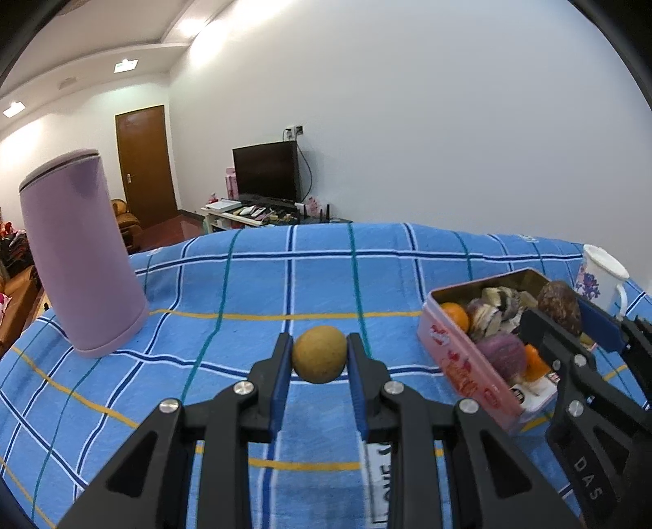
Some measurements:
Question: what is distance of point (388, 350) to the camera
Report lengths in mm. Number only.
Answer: 219

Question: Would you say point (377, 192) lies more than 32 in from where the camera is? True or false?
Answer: True

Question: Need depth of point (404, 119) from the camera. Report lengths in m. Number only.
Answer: 1.086

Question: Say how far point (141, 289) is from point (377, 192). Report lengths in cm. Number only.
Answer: 137.6

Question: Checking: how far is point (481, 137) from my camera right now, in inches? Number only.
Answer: 34.1

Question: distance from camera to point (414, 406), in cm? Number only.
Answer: 6.8

